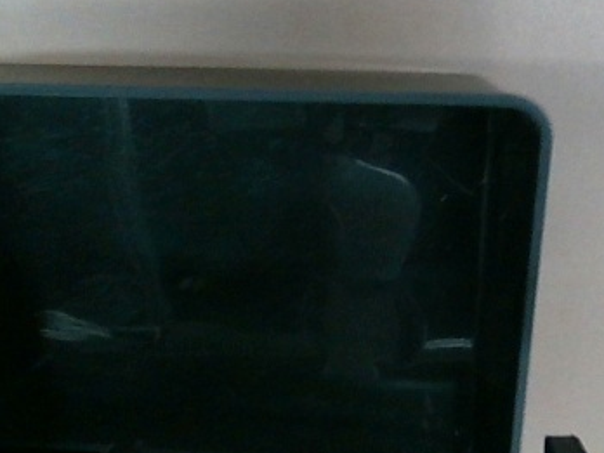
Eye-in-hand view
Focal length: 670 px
### What distance separates the surface at [505, 56] from the surface at [429, 261]?
approx. 10.5 cm

### 60 cm: is the surface at [571, 203] farther than that from the camera? Reply YES or NO.
NO

### How far are the surface at [2, 127] and the surface at [571, 203] from each other?
approx. 28.0 cm

### Is it the surface at [2, 127] or the surface at [505, 56] that's closer to the camera?
the surface at [505, 56]

### Quick check: how far is the surface at [212, 49] from the surface at [327, 151]?
approx. 7.3 cm

### From the camera's point of view, is the surface at [429, 261] more than 60 cm away? Reply YES or NO.
NO

### For this image, determine the depth of the surface at [327, 151].
approx. 31.8 cm

